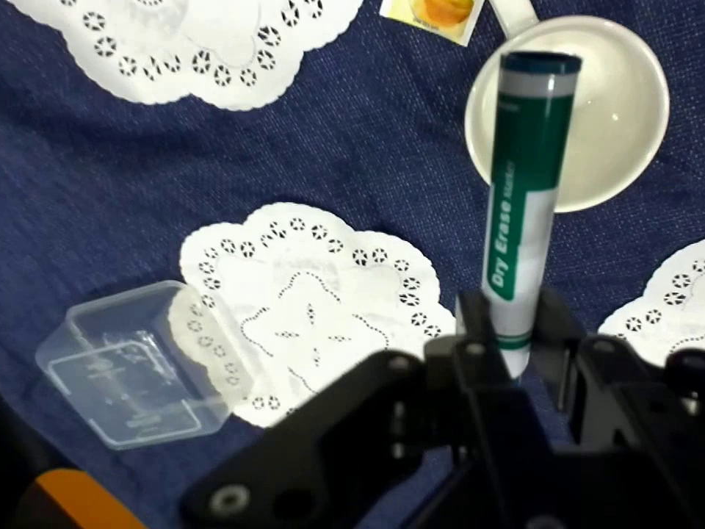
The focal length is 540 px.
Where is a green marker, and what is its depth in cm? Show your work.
Pixel: (529, 214)
Endpoints: (488, 207), (553, 218)
Apparent span = √((553 - 488)² + (218 - 207)²) = 66 px
Physical span ≈ 1.7 cm
Distance from the camera = focal length × physical span / apparent span = 540 × 1.7 / 66 = 13.9 cm
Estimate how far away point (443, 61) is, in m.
0.341
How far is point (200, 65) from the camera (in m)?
0.356
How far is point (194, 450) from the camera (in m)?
0.556
